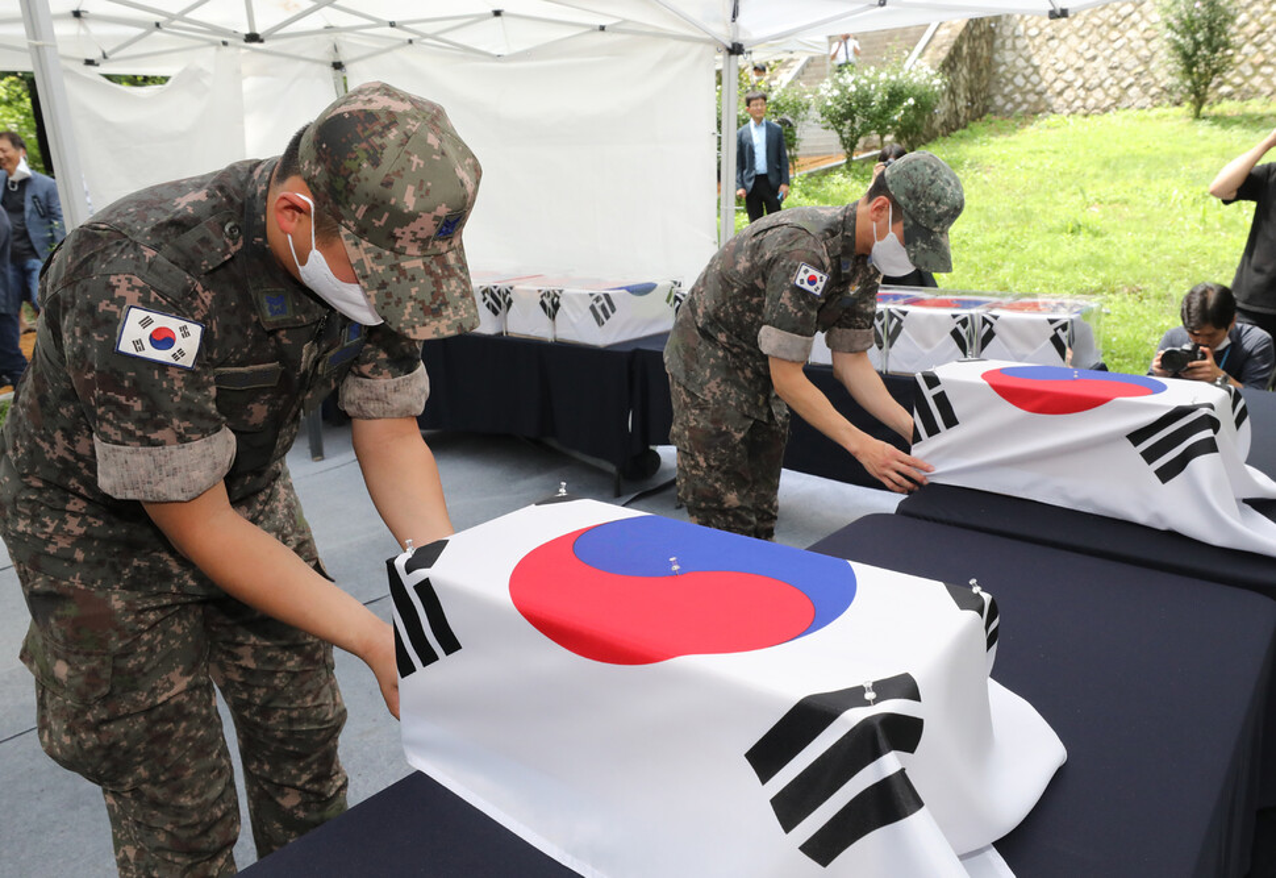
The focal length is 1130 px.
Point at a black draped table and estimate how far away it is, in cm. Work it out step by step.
Location: (607, 402)
Edges: (433, 378), (903, 441)
Apparent size = √((903 - 433)² + (441 - 378)²) = 474 px
Physical size ≈ 147.0 cm
Depth = focal length · physical size / apparent size = 1130 · 147.0 / 474 = 350.4 cm
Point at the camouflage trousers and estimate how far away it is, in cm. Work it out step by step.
Location: (726, 465)
Edges: (671, 379), (764, 539)
Apparent size = √((764 - 671)² + (539 - 379)²) = 185 px
Physical size ≈ 36.4 cm
Depth = focal length · physical size / apparent size = 1130 · 36.4 / 185 = 222.3 cm
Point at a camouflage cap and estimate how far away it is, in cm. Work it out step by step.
Location: (397, 204)
Edges: (358, 88), (442, 333)
Apparent size = √((442 - 358)² + (333 - 88)²) = 259 px
Physical size ≈ 25.8 cm
Depth = focal length · physical size / apparent size = 1130 · 25.8 / 259 = 112.6 cm
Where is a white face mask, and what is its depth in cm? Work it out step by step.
Location: (332, 282)
Edges: (292, 192), (365, 325)
Apparent size = √((365 - 292)² + (325 - 192)²) = 152 px
Physical size ≈ 16.1 cm
Depth = focal length · physical size / apparent size = 1130 · 16.1 / 152 = 119.7 cm
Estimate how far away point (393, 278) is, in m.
1.14
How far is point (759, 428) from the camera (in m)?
2.23
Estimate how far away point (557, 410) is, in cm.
358.7
